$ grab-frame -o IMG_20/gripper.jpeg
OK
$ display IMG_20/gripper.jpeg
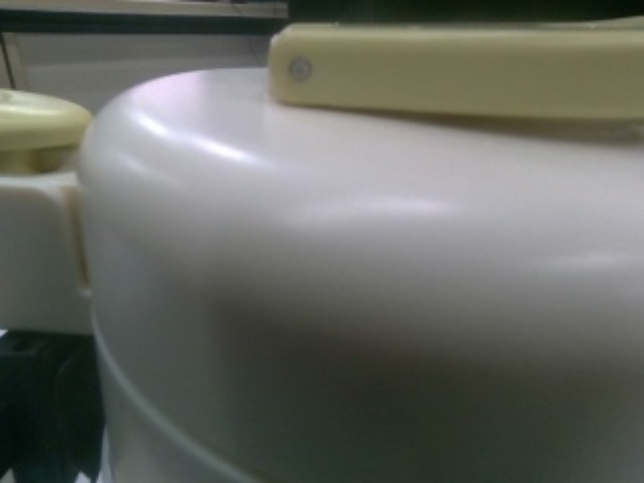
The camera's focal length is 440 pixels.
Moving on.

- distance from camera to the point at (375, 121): 65 millimetres
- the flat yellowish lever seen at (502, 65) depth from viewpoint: 58 millimetres
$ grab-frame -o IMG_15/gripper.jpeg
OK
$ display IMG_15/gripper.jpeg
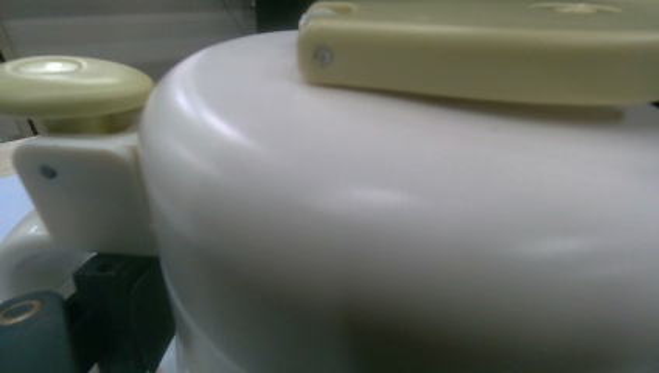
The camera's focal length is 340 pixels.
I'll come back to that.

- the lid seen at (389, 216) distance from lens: 45 millimetres
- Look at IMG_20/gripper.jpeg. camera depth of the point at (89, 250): 62 millimetres
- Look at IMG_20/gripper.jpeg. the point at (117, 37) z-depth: 1207 millimetres
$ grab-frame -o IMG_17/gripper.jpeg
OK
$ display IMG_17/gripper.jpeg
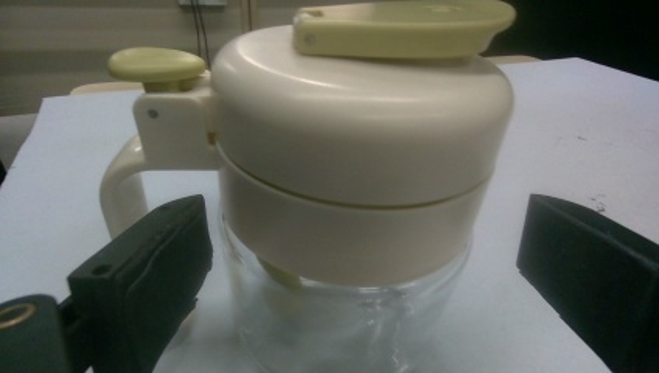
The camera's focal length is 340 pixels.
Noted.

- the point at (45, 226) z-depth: 189 millimetres
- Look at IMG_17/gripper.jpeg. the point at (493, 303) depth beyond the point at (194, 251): 88 millimetres
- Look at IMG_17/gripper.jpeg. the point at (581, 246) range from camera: 67 millimetres
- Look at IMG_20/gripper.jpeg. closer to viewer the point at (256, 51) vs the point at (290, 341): the point at (290, 341)
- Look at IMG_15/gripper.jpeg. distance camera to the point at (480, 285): 43 millimetres
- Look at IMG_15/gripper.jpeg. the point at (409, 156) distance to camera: 49 millimetres
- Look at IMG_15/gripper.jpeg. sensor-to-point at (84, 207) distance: 65 millimetres
